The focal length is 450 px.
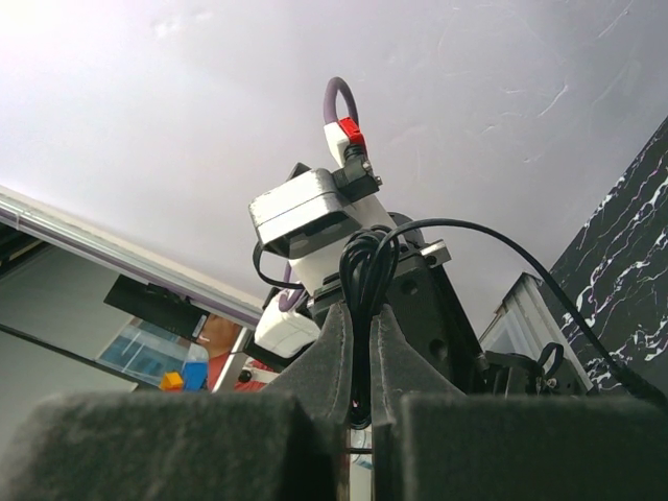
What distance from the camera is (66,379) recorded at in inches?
120.32

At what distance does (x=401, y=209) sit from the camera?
770 millimetres

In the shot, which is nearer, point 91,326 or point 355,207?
point 355,207

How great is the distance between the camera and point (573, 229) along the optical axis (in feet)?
2.382

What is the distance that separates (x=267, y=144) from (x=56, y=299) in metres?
3.363

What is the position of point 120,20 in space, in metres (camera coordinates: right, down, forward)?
(-0.315, -0.342, 0.697)

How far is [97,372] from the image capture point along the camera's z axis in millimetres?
3159

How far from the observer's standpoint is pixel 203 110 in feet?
2.426

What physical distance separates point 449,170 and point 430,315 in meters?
0.559

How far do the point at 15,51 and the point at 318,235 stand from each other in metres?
0.772

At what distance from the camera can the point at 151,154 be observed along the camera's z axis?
0.785 m

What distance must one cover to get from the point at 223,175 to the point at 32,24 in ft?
1.145

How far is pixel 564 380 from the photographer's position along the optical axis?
569 millimetres

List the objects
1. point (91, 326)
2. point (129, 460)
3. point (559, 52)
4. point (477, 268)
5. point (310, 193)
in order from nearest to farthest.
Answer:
point (129, 460), point (310, 193), point (559, 52), point (477, 268), point (91, 326)

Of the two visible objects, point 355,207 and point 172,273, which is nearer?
point 355,207

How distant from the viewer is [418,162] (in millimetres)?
730

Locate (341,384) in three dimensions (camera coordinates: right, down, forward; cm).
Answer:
(0.2, 2.4, 8.2)
